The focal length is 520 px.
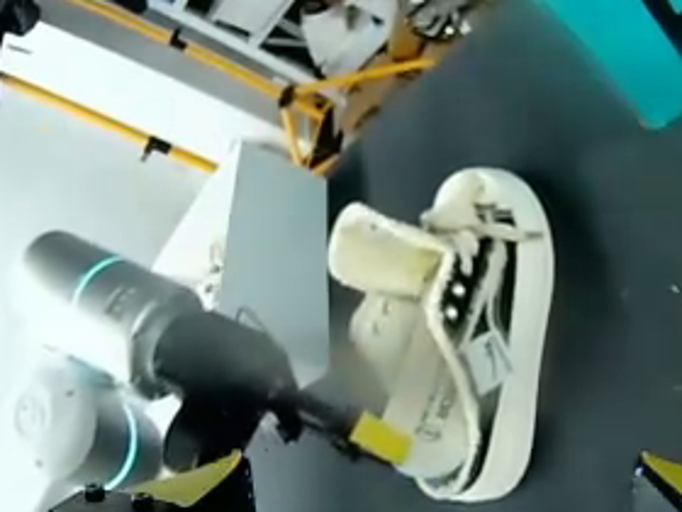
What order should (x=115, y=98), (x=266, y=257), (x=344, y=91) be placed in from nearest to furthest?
(x=266, y=257) → (x=115, y=98) → (x=344, y=91)

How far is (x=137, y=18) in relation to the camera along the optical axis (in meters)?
1.892

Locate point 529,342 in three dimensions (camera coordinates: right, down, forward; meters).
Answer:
(0.129, 0.059, 0.333)

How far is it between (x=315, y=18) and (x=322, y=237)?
2148 millimetres

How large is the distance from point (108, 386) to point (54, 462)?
85mm

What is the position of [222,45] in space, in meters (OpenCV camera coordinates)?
(-0.618, -1.030, 2.361)

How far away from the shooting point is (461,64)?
0.556 m

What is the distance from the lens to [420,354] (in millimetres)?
336

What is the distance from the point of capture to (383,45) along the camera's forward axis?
7.889 ft

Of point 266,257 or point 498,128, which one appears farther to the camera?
point 266,257

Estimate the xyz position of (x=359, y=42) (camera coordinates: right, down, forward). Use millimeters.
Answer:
(56, -1073, 2450)

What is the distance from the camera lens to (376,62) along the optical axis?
2409 mm

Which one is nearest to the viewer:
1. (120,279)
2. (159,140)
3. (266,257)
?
(120,279)

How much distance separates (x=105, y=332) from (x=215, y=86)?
85.13 inches

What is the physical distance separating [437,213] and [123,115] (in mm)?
2240

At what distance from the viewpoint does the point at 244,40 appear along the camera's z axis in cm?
238.9

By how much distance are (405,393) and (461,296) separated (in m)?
0.081

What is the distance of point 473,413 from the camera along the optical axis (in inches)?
11.84

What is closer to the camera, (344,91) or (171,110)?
(171,110)

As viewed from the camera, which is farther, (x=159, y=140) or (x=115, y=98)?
(x=115, y=98)

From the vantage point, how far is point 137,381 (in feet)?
1.178

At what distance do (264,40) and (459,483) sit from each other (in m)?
2.576

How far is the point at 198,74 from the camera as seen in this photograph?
226.3 centimetres
